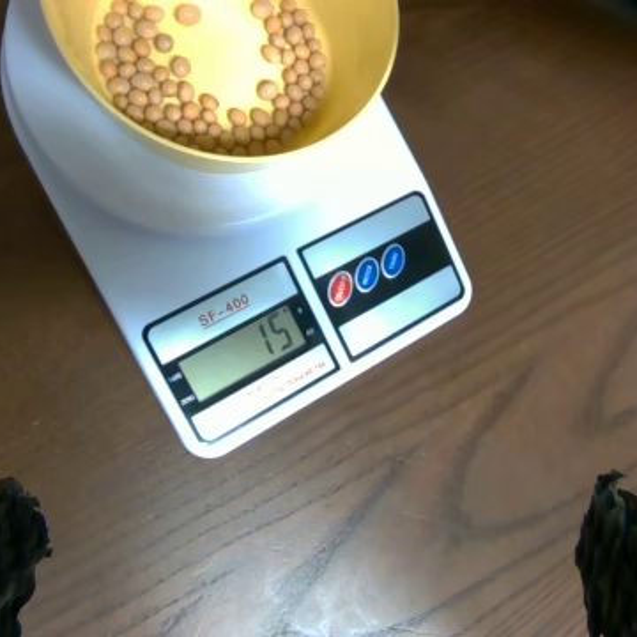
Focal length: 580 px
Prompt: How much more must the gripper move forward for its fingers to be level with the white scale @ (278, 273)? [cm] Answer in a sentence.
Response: In the pointing direction, the distance still to close between the jaws and the white scale @ (278, 273) is 15.7 cm.

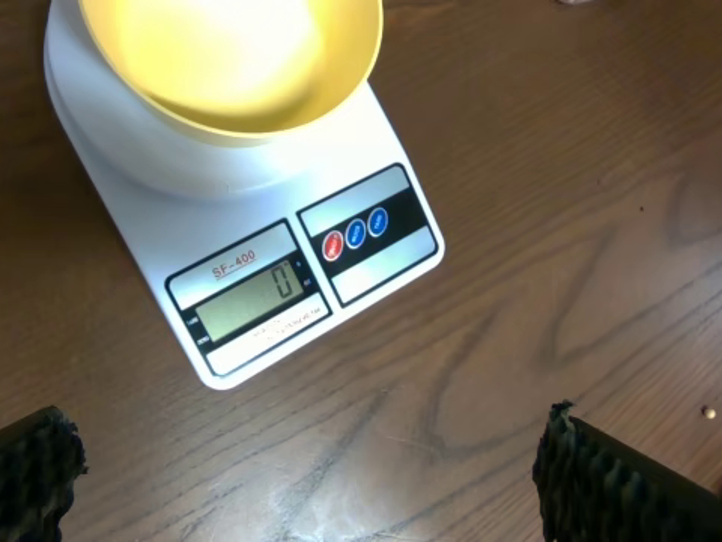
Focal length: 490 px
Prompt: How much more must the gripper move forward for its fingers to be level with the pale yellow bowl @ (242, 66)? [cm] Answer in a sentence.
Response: In the pointing direction, the distance still to close between the jaws and the pale yellow bowl @ (242, 66) is 17.4 cm.

